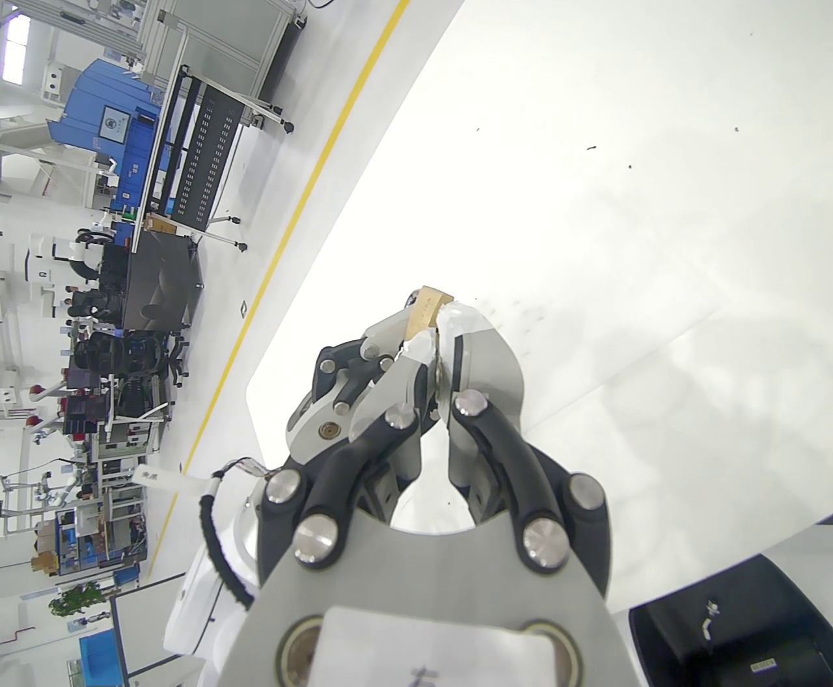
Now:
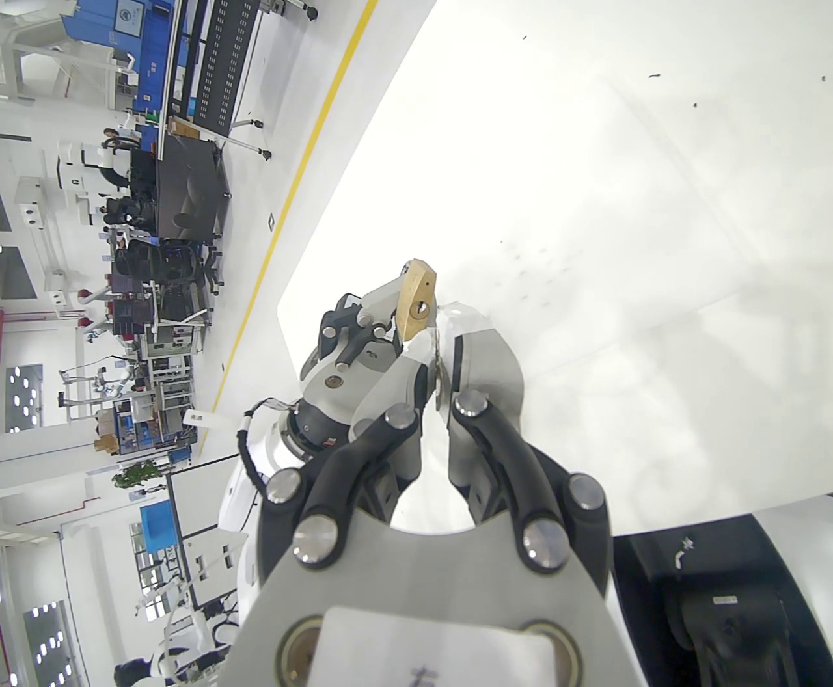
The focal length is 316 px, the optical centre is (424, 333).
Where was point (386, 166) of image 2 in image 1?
[358, 242]
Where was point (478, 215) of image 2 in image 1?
[449, 277]
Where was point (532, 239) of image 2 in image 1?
[502, 293]
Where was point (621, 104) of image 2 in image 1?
[563, 173]
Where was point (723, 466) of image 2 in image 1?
[736, 501]
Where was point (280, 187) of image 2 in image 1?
[253, 276]
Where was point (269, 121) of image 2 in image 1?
[246, 217]
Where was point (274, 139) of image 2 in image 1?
[251, 233]
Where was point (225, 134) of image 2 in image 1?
[202, 229]
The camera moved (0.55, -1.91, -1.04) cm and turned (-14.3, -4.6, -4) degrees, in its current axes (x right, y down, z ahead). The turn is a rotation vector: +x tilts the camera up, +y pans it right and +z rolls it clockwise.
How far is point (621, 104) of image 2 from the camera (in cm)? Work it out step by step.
In image 1: (563, 173)
Lens distortion: too large to triangulate
Estimated depth ≈ 24.0 cm
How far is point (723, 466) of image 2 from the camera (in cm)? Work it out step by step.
In image 1: (736, 501)
Lens distortion: too large to triangulate
Estimated depth ≈ 22.4 cm
